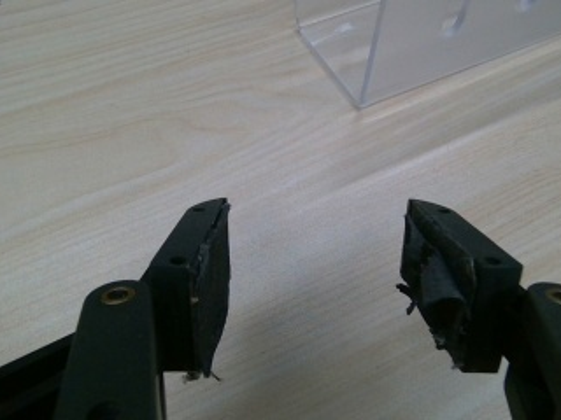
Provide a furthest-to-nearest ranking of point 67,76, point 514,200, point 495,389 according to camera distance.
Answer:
point 67,76
point 514,200
point 495,389

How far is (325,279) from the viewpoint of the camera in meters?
0.14

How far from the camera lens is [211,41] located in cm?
20.5

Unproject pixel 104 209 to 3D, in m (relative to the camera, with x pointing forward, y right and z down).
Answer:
(0.158, -0.073, 0.000)

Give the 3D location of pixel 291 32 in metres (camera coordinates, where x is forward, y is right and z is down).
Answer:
(0.208, 0.006, -0.098)

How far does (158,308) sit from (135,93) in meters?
0.15

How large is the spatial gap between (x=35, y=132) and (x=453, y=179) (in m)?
0.19

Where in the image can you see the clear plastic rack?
[404,44]

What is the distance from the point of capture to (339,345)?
132 mm

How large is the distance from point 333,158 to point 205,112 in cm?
6.5

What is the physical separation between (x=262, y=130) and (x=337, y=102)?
4.0 centimetres

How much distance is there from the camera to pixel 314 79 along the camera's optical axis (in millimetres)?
189

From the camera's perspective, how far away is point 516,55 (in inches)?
7.76

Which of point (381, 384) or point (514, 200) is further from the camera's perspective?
point (514, 200)

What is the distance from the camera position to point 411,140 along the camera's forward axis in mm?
170

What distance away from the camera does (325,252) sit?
0.15m

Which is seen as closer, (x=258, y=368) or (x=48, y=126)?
(x=258, y=368)

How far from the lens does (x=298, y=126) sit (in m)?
0.18
